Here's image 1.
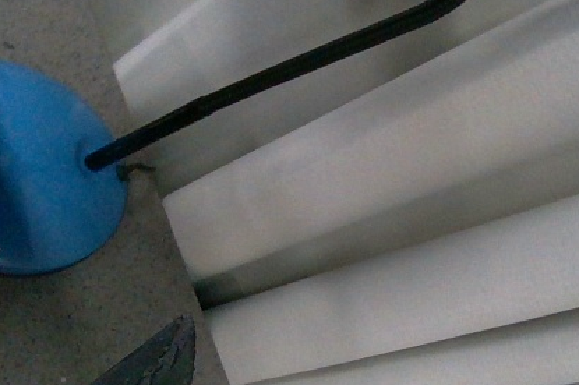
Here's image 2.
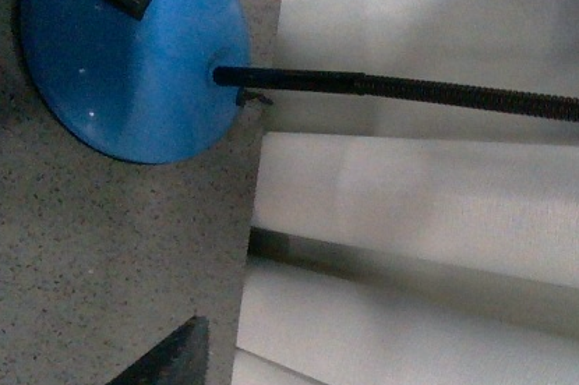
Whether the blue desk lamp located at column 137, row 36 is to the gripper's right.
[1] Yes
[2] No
2
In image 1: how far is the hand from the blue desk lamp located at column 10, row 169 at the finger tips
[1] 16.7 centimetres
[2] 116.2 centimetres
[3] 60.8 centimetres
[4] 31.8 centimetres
4
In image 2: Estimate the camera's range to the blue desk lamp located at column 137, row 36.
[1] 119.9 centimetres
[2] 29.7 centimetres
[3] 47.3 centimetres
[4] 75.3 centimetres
2
